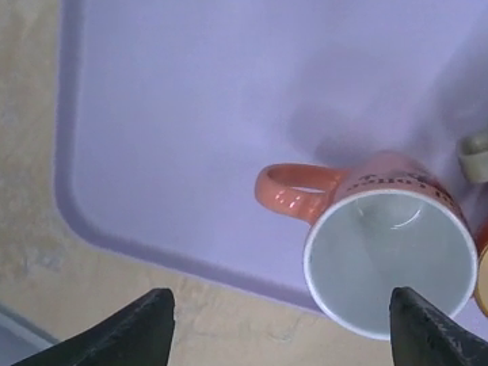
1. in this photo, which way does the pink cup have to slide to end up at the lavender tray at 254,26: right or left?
left
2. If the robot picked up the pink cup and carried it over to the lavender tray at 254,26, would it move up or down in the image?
up
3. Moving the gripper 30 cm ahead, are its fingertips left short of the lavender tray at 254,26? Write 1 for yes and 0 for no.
0
